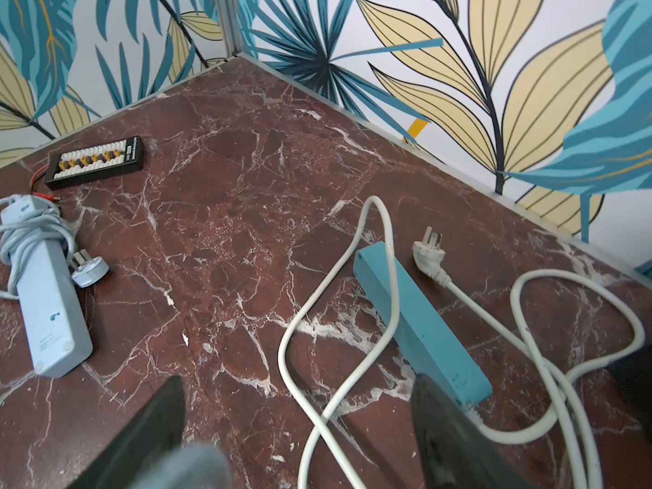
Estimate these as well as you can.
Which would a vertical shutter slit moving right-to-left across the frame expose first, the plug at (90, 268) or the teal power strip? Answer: the teal power strip
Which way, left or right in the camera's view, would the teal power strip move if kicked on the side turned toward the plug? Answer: right
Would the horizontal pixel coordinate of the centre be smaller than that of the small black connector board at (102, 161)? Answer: no
